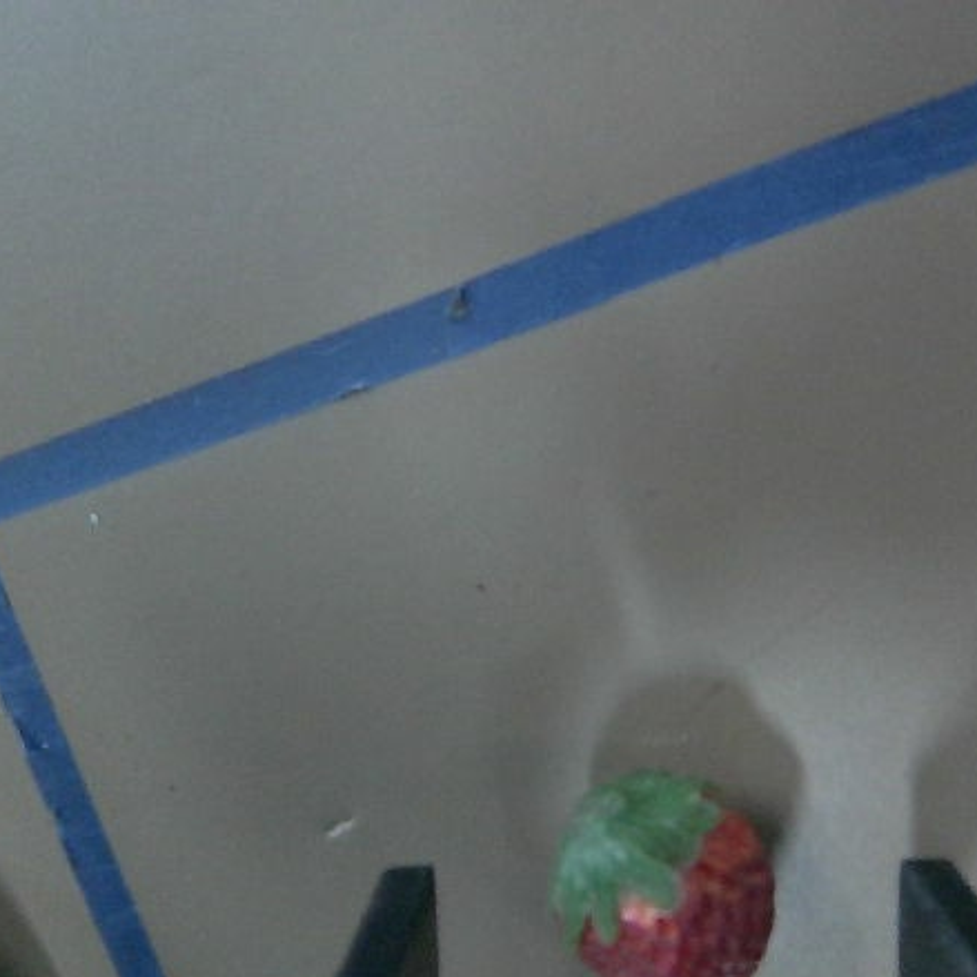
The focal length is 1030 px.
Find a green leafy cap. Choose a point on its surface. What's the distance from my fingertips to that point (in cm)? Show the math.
Where the fingertips would meet: at (664, 909), depth ≈ 16.0 cm
Green leafy cap: at (639, 824), depth ≈ 15.4 cm
Forward = object depth - fingertip depth = 15.4 - 16.0 = -0.6 cm
Right of the fingertips ≈ -0.4 cm
Down from the fingertips ≈ -1.5 cm
Straight-line distance = √(forward² + right² + down²) = √((-0.6)² + (-0.4)² + (-1.5)²) = 1.7 cm
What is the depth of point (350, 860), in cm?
17.7
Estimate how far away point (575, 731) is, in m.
0.164
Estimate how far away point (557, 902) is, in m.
0.166
